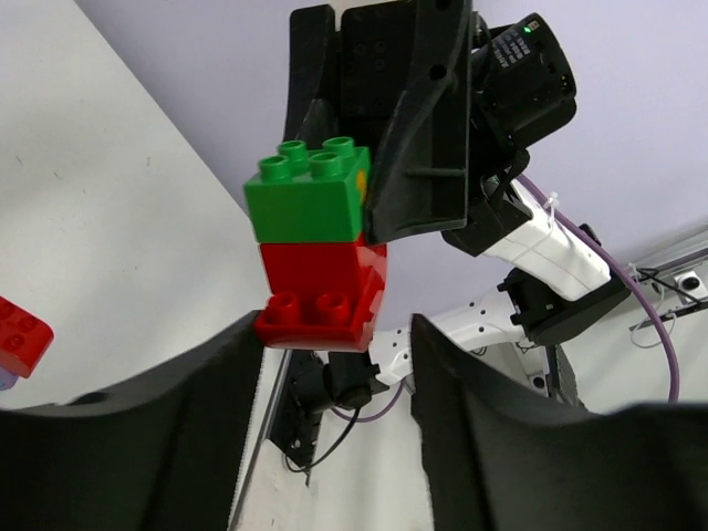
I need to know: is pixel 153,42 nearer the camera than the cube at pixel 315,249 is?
No.

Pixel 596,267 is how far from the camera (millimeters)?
429 millimeters.

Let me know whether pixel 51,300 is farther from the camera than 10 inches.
Yes.

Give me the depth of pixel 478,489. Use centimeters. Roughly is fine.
7 centimeters.

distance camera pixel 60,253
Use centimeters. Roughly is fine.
42 centimeters.

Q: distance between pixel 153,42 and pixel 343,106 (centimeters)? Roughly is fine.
59 centimeters.

